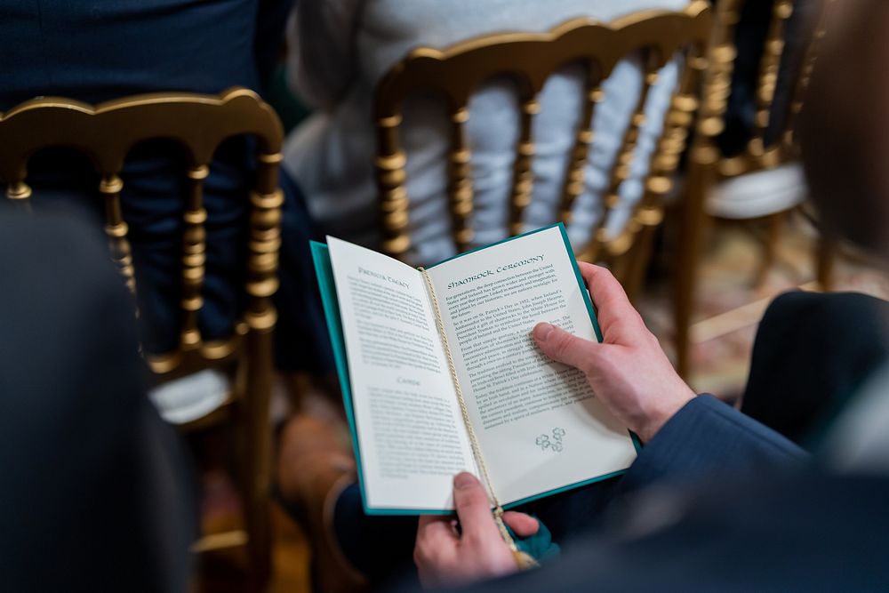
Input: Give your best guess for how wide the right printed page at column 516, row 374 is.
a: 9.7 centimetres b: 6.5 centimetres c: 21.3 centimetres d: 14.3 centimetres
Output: a
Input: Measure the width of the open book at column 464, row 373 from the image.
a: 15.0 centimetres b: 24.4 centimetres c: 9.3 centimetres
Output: b
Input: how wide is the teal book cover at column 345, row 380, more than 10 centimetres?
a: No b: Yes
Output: b
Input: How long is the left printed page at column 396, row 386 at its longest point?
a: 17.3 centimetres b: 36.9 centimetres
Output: a
